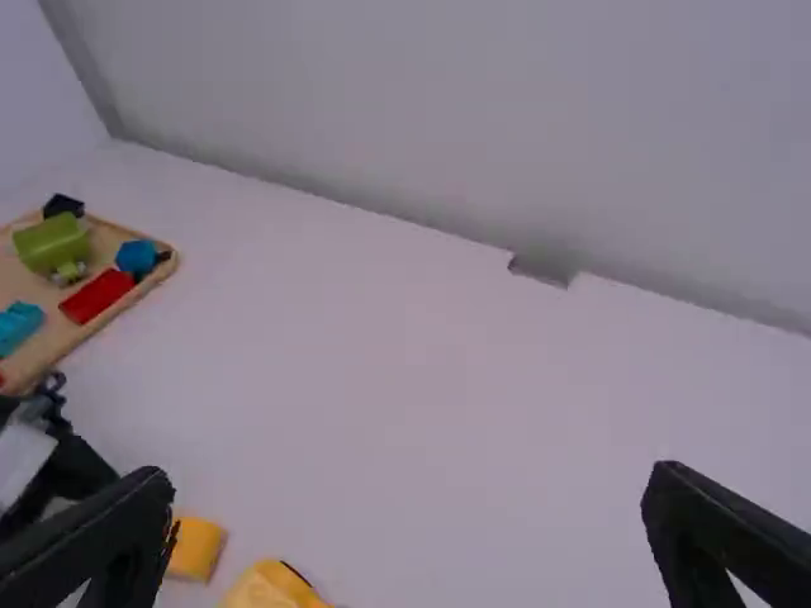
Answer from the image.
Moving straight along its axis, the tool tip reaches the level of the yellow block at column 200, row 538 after 14.7 centimetres.
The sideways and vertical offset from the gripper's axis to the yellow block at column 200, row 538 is 13.2 centimetres to the left and 19.5 centimetres down.
